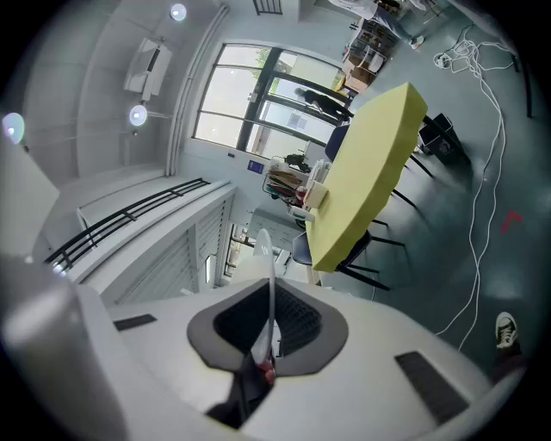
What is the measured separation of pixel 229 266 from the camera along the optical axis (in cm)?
597.2

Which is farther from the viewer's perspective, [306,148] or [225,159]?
[225,159]

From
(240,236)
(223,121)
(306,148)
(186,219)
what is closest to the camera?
(186,219)

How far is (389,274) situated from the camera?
0.838 meters

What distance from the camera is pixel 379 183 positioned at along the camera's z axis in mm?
475

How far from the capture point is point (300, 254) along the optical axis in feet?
3.436

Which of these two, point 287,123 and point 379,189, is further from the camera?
point 287,123

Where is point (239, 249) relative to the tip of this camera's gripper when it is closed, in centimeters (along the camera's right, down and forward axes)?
(-146.5, 133.3, 534.2)

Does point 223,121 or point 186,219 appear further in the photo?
point 223,121

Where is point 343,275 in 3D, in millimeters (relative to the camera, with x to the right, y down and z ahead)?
(870, 718, 1425)

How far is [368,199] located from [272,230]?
11.627ft

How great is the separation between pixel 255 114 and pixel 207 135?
172.2cm

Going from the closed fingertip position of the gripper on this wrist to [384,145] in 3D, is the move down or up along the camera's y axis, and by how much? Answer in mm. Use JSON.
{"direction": "up", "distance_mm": 385}

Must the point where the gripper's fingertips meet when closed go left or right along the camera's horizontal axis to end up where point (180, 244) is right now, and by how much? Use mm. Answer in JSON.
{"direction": "left", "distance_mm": 1964}

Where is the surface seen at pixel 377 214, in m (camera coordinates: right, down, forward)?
(0.500, -0.016, 0.531)

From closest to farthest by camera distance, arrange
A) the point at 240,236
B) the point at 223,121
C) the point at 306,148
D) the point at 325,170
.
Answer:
the point at 325,170 → the point at 306,148 → the point at 223,121 → the point at 240,236

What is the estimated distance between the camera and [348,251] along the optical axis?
669 millimetres

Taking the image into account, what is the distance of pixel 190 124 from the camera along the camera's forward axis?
10.732ft

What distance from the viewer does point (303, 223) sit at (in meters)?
3.092

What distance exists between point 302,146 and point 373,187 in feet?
11.834

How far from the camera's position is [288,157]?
10.147ft

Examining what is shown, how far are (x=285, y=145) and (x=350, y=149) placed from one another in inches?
127.00

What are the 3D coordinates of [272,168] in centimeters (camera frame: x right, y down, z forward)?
(-3.5, -129.4, 331.4)

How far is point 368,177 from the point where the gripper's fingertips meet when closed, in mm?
676

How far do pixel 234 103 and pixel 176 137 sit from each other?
207.9 centimetres

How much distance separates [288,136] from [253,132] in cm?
107.6

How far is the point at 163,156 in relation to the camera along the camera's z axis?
3350mm
